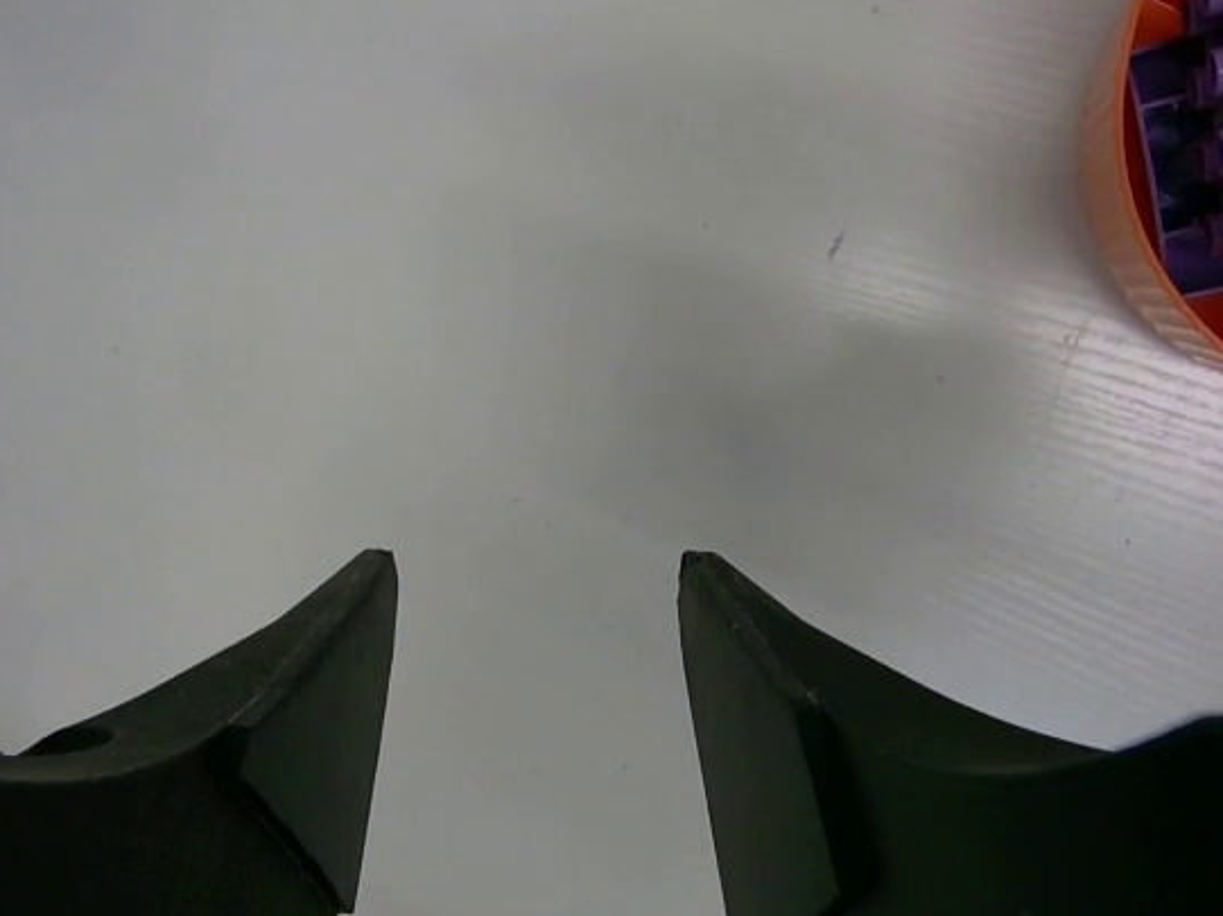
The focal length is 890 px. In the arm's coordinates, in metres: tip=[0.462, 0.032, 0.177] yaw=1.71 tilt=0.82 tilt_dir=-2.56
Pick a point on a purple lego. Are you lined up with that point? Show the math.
Purple lego: pixel (1192, 84)
Spot straight below the gripper: (761, 432)
Offset right in the picture ≈ 0.108 m
Offset up in the picture ≈ 0.090 m
Picture right, in the arm's axes = (cos(yaw), sin(yaw)) = (cos(1.71), sin(1.71)) = (-0.139, 0.990)
Picture up, in the arm's axes = (-sin(yaw), cos(yaw)) = (-0.990, -0.139)
Move = offset right × picture right + offset up × picture up = 0.108 × (-0.139, 0.990) + 0.090 × (-0.990, -0.139) = (-0.104, 0.094) m
Target = tip + move = (0.462, 0.032) + (-0.104, 0.094) = (0.358, 0.126) m
Length of the move = √((-0.104)² + 0.094²) = 0.140 m
Lined up (within 0.02 m)? 0.140 ≥ 0.02, so no
